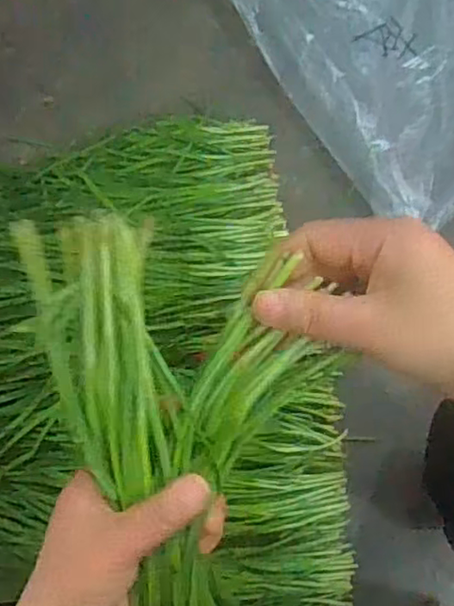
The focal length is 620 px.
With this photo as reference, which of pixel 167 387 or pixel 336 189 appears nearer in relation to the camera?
pixel 167 387

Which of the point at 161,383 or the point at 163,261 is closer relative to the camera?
the point at 161,383

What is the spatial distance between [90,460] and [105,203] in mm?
504

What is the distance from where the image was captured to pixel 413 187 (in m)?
0.81

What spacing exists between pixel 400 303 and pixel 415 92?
0.69 metres

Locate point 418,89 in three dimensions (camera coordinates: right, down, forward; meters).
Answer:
(0.265, -0.294, 0.867)

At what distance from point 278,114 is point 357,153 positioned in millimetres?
121

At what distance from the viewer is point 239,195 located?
0.76 metres

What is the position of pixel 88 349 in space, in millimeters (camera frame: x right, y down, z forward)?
(-63, 22, 285)

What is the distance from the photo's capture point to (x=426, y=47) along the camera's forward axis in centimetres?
87.6

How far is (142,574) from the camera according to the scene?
300mm

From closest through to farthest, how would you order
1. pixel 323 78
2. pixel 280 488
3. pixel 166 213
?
pixel 280 488, pixel 166 213, pixel 323 78

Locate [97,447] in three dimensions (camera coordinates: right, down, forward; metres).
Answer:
(-0.062, 0.070, 0.295)

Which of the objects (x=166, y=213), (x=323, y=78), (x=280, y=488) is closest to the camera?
(x=280, y=488)

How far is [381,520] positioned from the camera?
764 mm

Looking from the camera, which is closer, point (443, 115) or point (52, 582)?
point (52, 582)

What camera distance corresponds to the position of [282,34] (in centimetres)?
85.6

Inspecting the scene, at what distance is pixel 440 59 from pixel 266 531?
67.3cm

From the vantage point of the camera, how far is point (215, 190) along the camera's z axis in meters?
0.76

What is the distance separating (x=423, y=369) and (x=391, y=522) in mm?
561

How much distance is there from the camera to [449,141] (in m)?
0.84

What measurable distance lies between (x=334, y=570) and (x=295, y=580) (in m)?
0.06

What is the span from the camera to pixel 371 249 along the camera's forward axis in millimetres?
274
